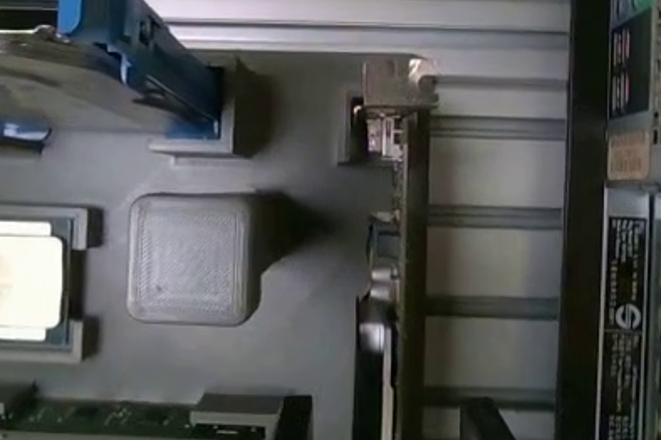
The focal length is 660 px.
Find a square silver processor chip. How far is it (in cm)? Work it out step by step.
Position in the image: (14, 272)
Endpoints: (13, 235), (13, 338)
Span in pixels = 338 - 235 = 103 px
Real span ≈ 4.3 cm
Distance from the camera = focal length × real span / span in pixels = 660 × 4.3 / 103 = 27.6 cm
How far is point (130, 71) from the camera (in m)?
0.159
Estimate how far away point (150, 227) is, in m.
0.147
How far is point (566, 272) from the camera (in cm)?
27.2
